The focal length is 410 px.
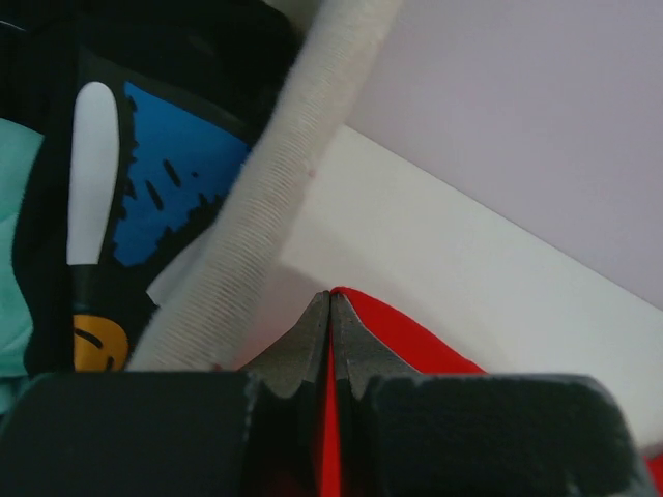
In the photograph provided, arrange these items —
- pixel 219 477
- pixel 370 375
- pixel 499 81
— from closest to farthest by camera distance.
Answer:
pixel 219 477 → pixel 370 375 → pixel 499 81

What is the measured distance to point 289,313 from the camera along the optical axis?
267 mm

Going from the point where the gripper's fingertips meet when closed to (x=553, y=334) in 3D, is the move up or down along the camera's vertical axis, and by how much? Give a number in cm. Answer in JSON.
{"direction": "down", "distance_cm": 5.1}

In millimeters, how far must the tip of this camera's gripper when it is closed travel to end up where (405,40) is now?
172

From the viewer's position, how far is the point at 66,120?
0.458 feet

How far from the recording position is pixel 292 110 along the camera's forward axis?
0.112m

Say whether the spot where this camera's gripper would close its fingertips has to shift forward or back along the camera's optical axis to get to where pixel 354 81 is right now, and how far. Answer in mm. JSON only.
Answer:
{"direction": "back", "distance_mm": 28}

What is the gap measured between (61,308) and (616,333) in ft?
1.394

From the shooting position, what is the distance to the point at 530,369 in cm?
32.6

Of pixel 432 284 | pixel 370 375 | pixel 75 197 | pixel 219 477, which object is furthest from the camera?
pixel 432 284

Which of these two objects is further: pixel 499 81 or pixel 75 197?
pixel 499 81

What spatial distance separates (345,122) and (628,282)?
0.995ft

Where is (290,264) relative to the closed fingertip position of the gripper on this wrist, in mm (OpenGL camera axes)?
(-28, 11, -126)

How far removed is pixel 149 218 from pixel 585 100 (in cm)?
23.8

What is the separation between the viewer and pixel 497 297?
330mm

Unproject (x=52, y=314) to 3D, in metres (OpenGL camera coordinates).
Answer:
(-0.093, -0.019, -0.132)

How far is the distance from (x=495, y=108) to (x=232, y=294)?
0.751ft

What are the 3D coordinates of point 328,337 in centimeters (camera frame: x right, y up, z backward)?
(-0.1, -2.1, -10.6)

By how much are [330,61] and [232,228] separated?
57 millimetres

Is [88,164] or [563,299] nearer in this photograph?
[88,164]

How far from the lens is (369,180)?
31.2cm

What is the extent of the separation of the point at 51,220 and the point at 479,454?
0.155 meters

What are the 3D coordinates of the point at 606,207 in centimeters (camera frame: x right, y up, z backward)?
(20.6, 3.6, -30.3)

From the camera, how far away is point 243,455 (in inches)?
1.26

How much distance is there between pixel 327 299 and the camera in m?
0.136

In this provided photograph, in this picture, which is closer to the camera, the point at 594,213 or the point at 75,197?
the point at 75,197

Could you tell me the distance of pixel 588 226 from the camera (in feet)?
1.077
